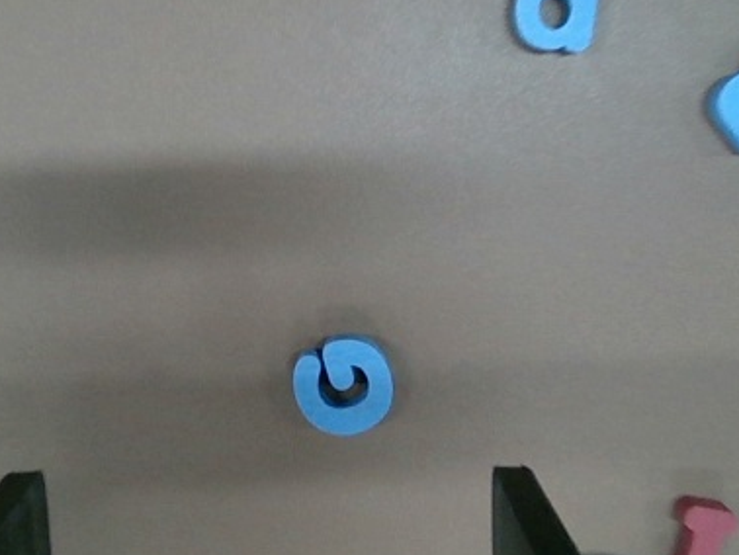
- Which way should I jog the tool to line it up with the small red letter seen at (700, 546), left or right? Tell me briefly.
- Right, I think.
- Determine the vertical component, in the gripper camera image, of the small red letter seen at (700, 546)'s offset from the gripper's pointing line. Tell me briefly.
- Just 0.059 m down.
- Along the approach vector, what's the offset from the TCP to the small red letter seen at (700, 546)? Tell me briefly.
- Around 0.071 m to go.
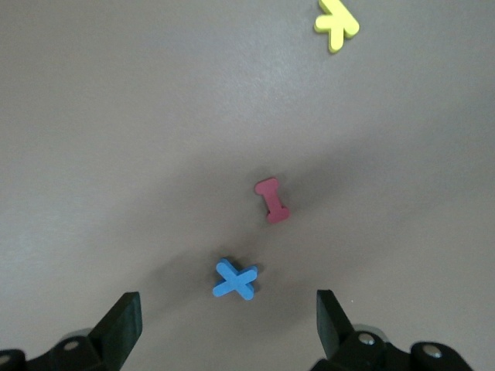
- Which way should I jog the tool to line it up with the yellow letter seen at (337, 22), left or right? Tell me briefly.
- Right, I think.
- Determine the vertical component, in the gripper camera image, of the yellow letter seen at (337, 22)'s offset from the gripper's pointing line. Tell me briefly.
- Just 0.162 m up.
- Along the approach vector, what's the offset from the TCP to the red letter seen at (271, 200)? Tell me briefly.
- Around 0.060 m to go.
